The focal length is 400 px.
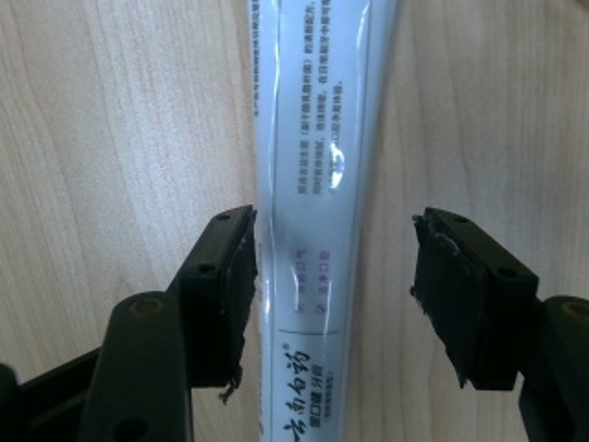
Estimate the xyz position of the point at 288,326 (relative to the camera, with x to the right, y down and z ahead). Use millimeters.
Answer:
(-2, 32, 121)

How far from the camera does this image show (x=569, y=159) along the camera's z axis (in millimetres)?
134

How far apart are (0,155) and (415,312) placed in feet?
0.51

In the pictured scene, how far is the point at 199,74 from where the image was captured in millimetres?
125

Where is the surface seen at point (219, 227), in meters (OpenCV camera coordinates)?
(-0.017, 0.001, 0.092)

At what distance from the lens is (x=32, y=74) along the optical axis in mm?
125

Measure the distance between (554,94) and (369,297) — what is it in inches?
3.60

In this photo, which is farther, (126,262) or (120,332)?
(126,262)

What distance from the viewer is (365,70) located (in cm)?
10.9

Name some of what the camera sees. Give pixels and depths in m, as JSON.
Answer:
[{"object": "tube", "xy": [319, 185], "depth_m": 0.115}]

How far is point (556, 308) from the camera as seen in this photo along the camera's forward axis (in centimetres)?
6.7

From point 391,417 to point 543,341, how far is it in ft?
0.38

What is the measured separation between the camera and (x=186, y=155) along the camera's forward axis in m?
0.13

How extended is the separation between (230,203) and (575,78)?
0.390ft

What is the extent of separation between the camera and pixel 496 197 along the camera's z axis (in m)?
0.14

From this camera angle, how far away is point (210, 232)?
8.9 centimetres

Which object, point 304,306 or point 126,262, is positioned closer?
point 304,306

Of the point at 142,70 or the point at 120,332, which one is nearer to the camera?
the point at 120,332
